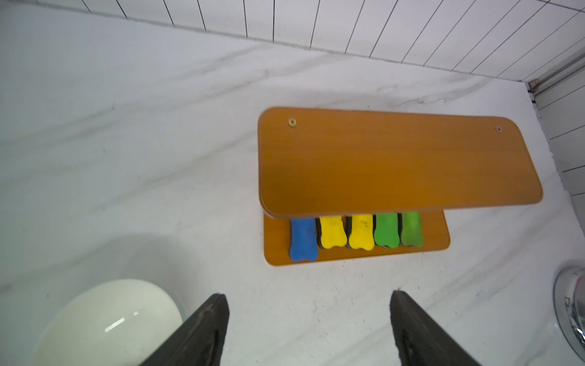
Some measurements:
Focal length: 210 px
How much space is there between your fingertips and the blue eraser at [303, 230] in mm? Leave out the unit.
175

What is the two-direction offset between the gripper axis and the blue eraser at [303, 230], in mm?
1 to the right; 86 down

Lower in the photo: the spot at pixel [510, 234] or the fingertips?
the fingertips

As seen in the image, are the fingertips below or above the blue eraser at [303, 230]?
below

